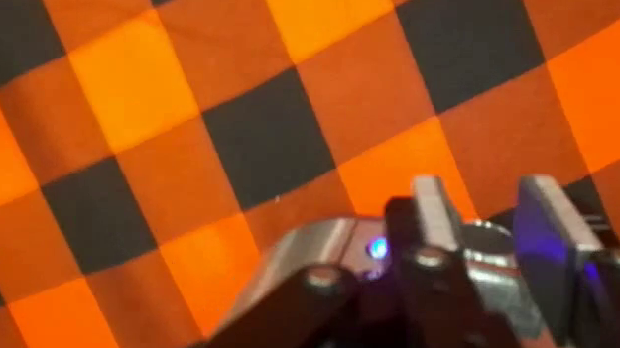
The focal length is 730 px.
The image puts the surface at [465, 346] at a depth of 9.8 centimetres.
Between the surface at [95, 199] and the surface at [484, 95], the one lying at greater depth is the surface at [95, 199].
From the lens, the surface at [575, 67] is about 23.7 centimetres away.
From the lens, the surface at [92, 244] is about 30.2 centimetres away.
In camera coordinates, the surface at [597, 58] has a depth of 23.4 centimetres.
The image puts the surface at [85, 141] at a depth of 29.3 centimetres.
